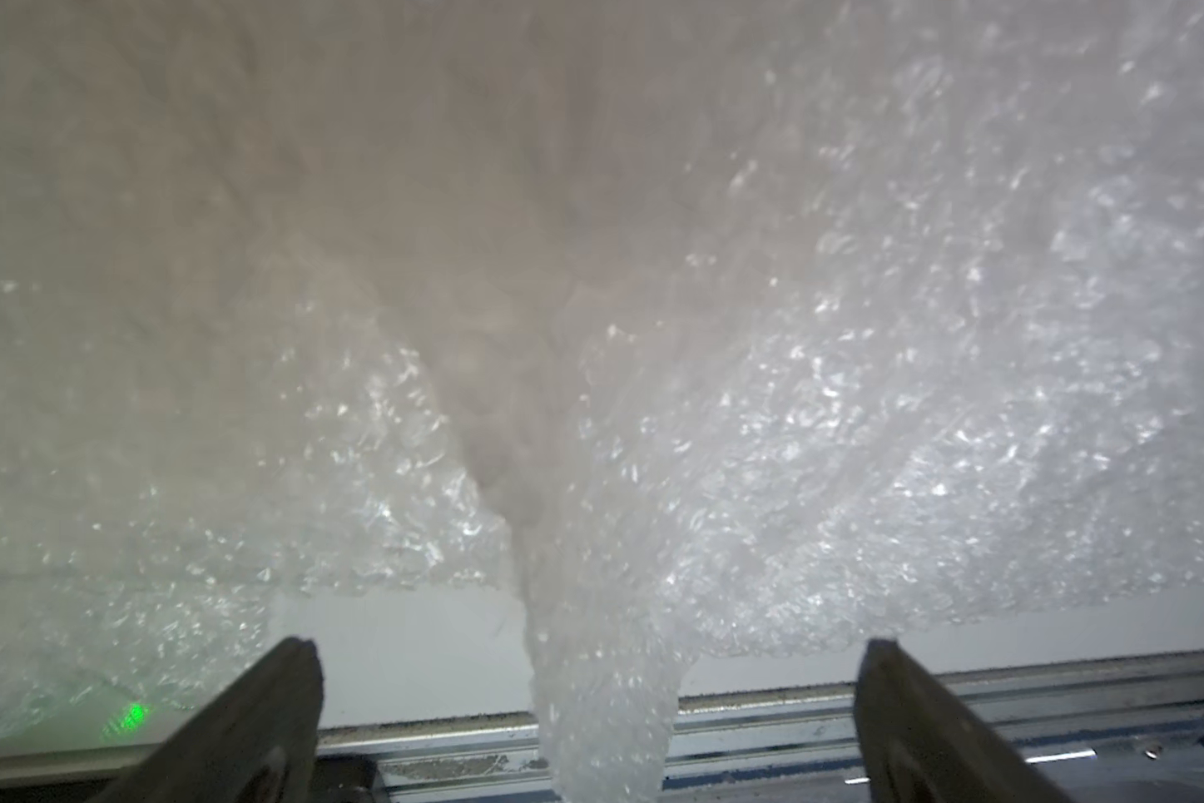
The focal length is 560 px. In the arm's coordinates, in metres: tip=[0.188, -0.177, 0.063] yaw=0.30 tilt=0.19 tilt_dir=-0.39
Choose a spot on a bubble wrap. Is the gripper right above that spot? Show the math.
Bubble wrap: at (805, 223)
Where the gripper would land: (559, 449)
Offset right in the image ≈ 0.051 m
Offset up in the image ≈ 0.053 m
Image right, in the arm's axes = (cos(yaw), sin(yaw)) = (cos(0.30), sin(0.30)) = (0.955, 0.296)
Image up, in the arm's axes = (-sin(yaw), cos(yaw)) = (-0.296, 0.955)
Move = offset right × image right + offset up × image up = 0.051 × (0.955, 0.296) + 0.053 × (-0.296, 0.955) = (0.033, 0.066) m
New position = tip + move = (0.188, -0.177) + (0.033, 0.066) = (0.221, -0.111) m
Length of the move = √(0.033² + 0.066²) = 0.074 m
Lined up (within 0.02 m)? 0.074 ≥ 0.02, so no
